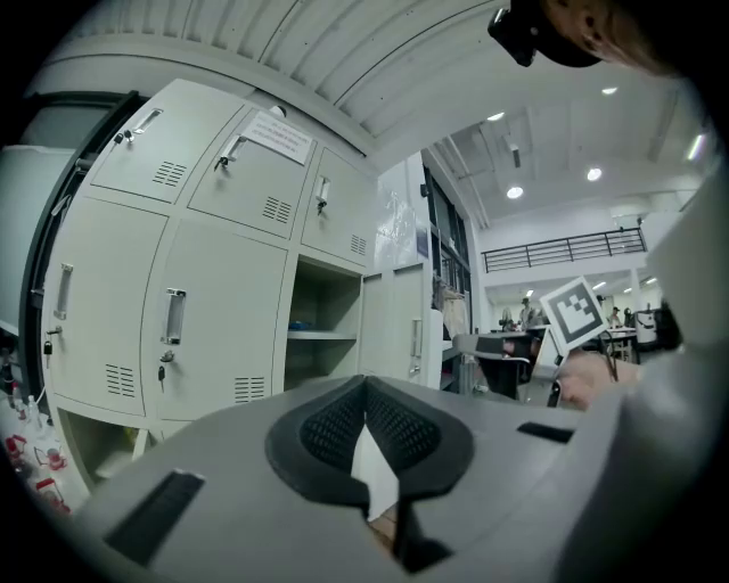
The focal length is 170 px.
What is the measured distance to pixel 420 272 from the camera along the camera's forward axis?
1.419 feet

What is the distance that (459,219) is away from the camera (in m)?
5.081

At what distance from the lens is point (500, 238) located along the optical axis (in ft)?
16.798

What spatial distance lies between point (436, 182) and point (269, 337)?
17.063 feet

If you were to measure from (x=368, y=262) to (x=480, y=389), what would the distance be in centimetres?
246.3

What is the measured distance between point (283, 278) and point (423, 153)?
4.502 m

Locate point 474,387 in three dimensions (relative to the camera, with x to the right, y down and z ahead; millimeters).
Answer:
(1459, 1262, 1875)

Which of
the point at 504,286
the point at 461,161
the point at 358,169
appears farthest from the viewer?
the point at 504,286

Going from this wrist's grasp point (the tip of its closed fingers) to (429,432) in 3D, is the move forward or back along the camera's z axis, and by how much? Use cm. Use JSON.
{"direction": "back", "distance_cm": 5.3}

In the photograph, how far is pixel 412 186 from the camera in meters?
2.032

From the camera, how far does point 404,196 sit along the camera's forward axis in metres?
1.841

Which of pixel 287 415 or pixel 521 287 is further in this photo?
pixel 521 287

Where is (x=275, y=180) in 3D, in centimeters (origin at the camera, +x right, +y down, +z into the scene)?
(-24.7, -31.3, 40.2)

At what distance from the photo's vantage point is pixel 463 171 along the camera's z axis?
3.736 m

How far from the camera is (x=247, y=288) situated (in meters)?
0.346

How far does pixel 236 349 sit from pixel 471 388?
2362 millimetres

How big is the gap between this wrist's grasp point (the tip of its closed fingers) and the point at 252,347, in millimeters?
352

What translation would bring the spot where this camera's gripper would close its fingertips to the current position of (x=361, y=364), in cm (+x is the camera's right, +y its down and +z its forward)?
(-1.5, 19.3, 44.6)

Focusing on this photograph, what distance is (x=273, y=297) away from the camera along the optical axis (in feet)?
1.270

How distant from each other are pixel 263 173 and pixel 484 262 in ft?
22.994

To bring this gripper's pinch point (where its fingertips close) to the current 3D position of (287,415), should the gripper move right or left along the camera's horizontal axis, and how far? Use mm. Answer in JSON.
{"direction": "left", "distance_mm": 40}

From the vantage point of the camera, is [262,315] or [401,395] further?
[262,315]

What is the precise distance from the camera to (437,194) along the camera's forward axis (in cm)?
395.6

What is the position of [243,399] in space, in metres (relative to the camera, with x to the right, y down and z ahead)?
(-0.271, 0.241, 0.305)

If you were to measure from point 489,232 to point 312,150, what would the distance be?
7194 millimetres

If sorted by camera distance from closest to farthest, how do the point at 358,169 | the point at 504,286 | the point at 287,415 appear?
the point at 287,415 < the point at 358,169 < the point at 504,286

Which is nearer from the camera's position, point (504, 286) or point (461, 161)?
point (461, 161)
